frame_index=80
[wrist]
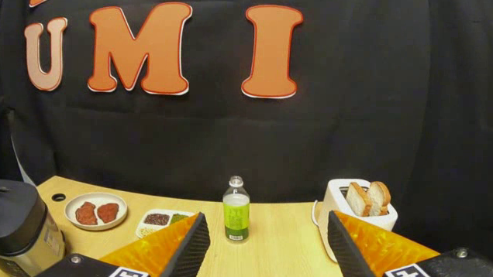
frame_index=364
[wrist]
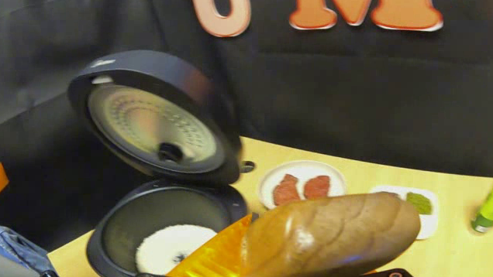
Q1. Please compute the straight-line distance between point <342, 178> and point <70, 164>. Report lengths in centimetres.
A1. 94.2 cm

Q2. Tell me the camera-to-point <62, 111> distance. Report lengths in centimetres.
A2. 80.8 cm

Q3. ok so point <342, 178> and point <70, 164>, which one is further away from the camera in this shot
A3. Point <70, 164>

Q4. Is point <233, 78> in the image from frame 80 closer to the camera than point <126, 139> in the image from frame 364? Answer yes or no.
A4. No

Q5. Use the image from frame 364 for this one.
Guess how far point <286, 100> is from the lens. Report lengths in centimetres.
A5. 71.7 cm

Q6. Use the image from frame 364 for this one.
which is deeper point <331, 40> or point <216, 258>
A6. Point <331, 40>

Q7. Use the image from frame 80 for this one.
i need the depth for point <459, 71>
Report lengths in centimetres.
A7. 54.0 cm

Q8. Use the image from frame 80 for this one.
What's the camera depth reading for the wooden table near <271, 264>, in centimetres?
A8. 50.1 cm

